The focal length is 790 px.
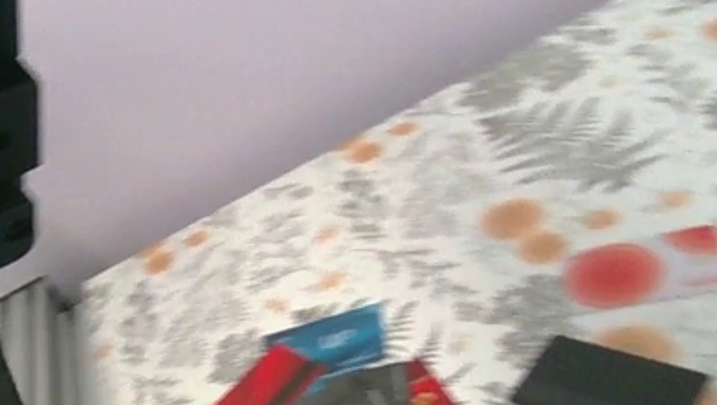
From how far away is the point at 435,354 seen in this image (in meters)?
0.488

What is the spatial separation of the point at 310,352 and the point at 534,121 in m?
0.261

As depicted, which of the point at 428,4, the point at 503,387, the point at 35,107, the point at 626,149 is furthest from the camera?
the point at 428,4

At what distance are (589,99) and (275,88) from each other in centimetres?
25.7

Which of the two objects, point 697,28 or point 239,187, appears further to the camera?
point 239,187

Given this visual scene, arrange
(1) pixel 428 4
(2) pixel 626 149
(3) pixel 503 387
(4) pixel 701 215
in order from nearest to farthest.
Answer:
(3) pixel 503 387, (4) pixel 701 215, (2) pixel 626 149, (1) pixel 428 4

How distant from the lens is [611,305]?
1.566ft

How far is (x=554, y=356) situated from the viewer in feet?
1.503

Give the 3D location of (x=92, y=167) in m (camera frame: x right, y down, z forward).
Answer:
(-0.240, -0.033, 0.690)

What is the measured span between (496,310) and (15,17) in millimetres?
398

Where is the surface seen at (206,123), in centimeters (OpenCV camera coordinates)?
(-13.9, -7.1, 71.0)

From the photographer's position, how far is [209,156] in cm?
72.4

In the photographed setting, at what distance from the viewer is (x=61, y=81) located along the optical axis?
2.127ft

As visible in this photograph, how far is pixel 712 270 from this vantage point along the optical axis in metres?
0.474

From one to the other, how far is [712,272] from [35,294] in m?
0.556

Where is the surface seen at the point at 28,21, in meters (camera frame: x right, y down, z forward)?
(-0.266, -0.148, 0.617)

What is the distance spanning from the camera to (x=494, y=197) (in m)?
0.592

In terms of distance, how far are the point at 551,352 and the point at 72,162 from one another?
17.36 inches

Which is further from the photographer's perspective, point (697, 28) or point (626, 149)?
point (697, 28)

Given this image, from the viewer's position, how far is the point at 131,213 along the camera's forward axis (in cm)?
72.4

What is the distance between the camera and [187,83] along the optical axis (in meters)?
0.687

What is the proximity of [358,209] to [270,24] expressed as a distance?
18.2cm

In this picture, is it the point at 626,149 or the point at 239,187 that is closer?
the point at 626,149
